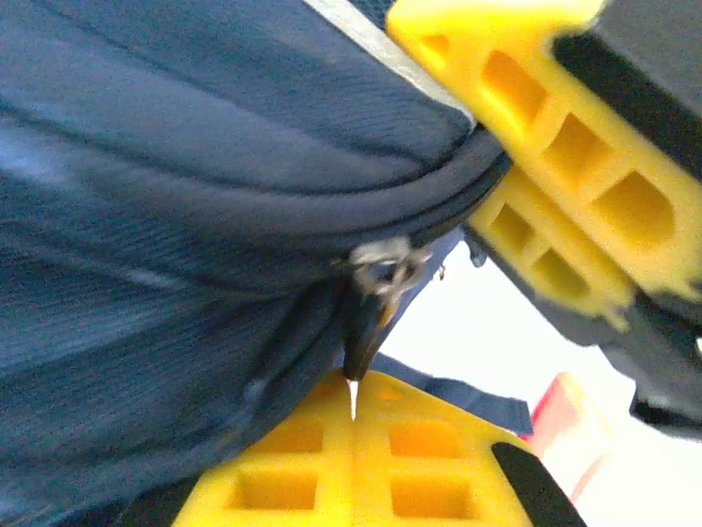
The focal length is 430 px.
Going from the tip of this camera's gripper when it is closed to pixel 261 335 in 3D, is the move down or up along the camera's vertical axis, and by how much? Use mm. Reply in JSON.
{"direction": "up", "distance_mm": 19}

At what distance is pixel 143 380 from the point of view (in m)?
0.052

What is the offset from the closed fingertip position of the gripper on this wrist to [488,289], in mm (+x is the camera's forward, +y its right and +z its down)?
(208, 97, -10)

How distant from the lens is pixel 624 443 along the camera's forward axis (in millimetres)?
341

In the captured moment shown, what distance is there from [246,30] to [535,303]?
73 mm

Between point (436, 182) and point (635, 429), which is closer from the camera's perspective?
point (436, 182)

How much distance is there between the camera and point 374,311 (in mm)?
72

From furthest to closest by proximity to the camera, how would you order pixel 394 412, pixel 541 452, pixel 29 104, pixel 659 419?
1. pixel 541 452
2. pixel 659 419
3. pixel 394 412
4. pixel 29 104

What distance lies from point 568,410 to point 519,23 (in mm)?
325

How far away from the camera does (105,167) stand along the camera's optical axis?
4.8 centimetres

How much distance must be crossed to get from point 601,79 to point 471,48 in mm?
18

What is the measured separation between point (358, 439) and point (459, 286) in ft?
0.787

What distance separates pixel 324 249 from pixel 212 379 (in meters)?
0.023

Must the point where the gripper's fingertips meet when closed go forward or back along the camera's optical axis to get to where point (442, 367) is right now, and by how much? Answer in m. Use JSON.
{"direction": "forward", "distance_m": 0.182}

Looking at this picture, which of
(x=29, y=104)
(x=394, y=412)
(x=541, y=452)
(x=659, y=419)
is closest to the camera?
(x=29, y=104)

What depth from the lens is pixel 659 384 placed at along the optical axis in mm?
72

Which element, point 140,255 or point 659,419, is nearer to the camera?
point 140,255

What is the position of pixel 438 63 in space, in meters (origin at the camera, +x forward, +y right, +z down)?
(0.063, 0.013, -0.029)

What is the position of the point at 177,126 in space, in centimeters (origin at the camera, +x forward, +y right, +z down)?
(5.1, -2.1, -1.6)

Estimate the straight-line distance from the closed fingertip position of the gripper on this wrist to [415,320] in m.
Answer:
0.183

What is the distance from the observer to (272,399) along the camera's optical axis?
0.209ft

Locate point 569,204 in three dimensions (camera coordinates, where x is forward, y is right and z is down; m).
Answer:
(0.061, 0.032, -0.008)

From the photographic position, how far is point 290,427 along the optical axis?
7.0 centimetres

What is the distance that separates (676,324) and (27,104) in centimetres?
9.2

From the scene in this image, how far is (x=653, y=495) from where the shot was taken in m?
0.348

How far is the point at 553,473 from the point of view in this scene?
295mm

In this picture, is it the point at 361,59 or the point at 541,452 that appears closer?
the point at 361,59
